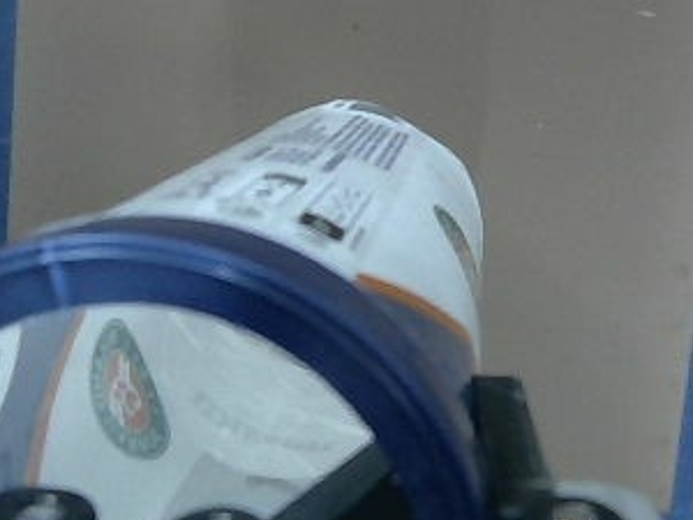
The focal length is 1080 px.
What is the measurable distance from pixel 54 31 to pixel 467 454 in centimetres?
22.3

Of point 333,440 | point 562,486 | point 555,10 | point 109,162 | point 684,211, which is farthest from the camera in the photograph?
point 684,211

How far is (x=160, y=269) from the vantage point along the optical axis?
0.130m

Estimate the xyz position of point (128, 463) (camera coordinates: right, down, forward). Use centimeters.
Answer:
(-3.8, 3.5, 19.2)

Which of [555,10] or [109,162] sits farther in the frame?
[555,10]

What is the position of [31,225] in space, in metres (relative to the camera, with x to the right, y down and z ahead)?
(-0.093, -0.010, 0.321)

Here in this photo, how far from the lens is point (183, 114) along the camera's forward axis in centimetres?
32.4

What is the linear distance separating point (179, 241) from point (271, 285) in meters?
0.013

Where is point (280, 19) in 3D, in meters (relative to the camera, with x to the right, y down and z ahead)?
(-0.020, -0.073, 0.324)

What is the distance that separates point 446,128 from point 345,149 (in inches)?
4.67

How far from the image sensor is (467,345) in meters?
0.181

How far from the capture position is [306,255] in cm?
13.6

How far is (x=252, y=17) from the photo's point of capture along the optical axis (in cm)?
32.2

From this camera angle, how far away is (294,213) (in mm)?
163

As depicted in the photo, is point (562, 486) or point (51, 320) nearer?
point (562, 486)

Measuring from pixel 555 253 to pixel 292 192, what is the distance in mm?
202

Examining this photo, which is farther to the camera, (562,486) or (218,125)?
(218,125)

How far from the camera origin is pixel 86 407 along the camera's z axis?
0.193 meters

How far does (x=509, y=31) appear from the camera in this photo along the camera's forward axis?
0.341 meters

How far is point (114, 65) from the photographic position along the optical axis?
12.44 inches

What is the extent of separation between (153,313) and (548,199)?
0.635 feet

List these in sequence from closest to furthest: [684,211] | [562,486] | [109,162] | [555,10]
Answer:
[562,486], [109,162], [555,10], [684,211]

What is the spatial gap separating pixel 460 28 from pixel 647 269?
0.108m
